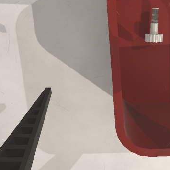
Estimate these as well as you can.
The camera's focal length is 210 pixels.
Before approaching the bolt at column 154, row 29, how far must I move horizontally and vertically to be lined up (meters)?
Answer:
right 0.031 m / up 0.028 m
If the end effector travels 0.075 m straight along where it's pointed, does it stop short of the bolt at column 154, row 29? (Y/N)
Answer:
N
